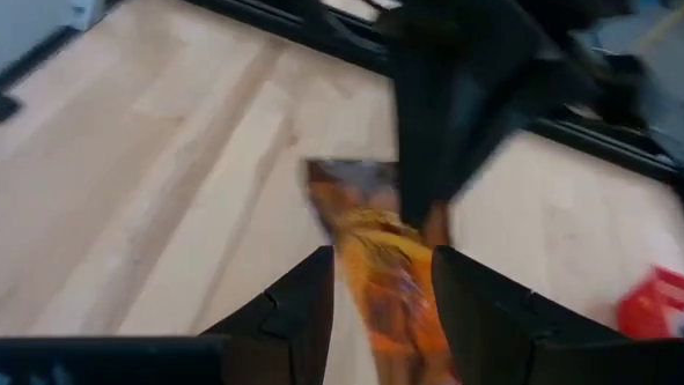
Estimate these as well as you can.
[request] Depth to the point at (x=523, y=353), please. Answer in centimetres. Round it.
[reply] 6 cm
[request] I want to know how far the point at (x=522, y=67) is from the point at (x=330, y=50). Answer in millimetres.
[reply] 357 mm
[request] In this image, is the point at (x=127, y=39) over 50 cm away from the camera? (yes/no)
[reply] no
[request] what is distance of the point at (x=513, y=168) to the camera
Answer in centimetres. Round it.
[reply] 43 cm
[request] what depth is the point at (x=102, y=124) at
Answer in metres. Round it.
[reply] 0.32 m
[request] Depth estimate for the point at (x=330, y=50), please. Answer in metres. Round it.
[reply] 0.45 m
